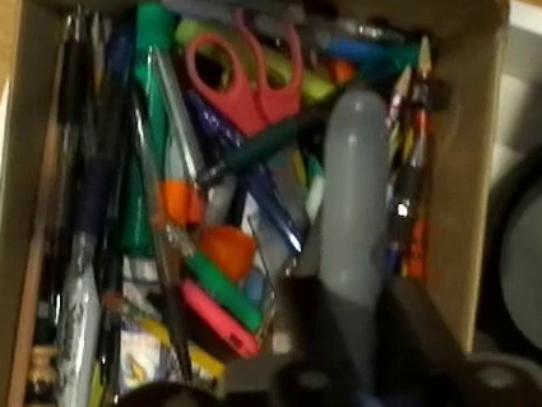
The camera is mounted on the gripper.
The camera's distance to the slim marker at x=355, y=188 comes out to 16.1 centimeters.
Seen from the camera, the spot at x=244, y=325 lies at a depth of 43.1 centimeters.
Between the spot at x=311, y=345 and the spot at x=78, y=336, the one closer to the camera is the spot at x=311, y=345.
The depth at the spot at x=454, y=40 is 43.7 centimeters.
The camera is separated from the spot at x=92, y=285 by 42.4 centimeters.
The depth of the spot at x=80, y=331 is 42.8 centimeters.
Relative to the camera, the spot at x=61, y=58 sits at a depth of 42.7 centimeters.
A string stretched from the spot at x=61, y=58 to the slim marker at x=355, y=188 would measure 29.6 centimeters.
